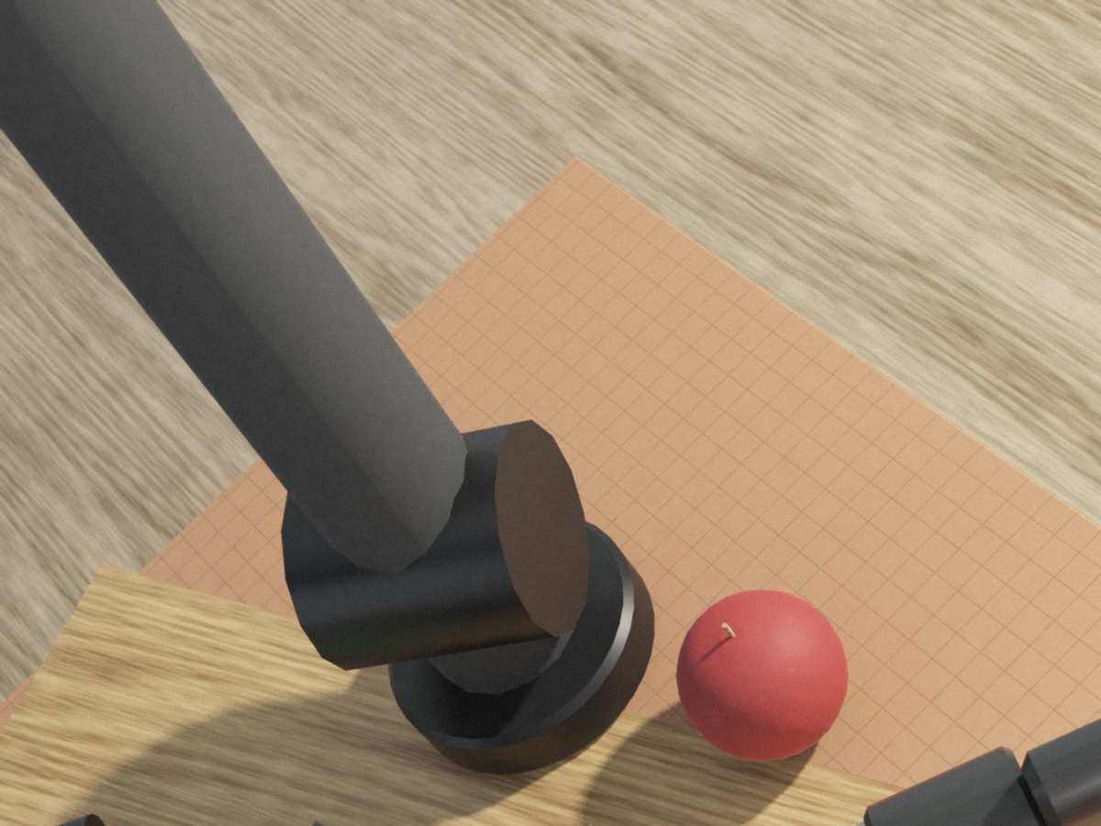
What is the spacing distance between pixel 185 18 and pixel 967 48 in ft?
3.054

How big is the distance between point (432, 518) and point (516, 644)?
104mm

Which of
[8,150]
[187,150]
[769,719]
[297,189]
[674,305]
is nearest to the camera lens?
[187,150]

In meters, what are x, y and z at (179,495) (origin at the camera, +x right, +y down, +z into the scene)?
(-0.343, 0.076, 2.468)

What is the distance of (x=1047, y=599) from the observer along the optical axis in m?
1.277

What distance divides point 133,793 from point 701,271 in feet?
1.398

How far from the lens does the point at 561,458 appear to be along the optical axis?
4.339 ft

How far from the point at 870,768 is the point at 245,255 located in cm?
39.3

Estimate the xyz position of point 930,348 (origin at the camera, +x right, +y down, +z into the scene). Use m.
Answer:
(0.311, -0.053, 2.185)

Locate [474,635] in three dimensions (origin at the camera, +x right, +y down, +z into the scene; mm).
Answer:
(-36, 106, 1274)

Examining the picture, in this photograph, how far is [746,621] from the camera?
49.26 inches

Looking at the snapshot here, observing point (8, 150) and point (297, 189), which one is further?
point (8, 150)

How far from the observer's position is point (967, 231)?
2239 millimetres

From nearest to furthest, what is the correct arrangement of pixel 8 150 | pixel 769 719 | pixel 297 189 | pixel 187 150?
pixel 187 150, pixel 769 719, pixel 297 189, pixel 8 150

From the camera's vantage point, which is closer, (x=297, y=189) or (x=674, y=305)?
(x=674, y=305)

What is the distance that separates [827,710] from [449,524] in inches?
7.78

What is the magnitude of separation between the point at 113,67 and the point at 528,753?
0.446m

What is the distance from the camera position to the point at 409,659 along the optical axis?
1.306 m

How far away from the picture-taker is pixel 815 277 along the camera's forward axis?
2.283m

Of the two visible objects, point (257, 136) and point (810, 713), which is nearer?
point (810, 713)

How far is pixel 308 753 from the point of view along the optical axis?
1.420 metres

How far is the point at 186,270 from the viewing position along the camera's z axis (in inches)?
44.00

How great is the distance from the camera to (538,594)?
1268 millimetres
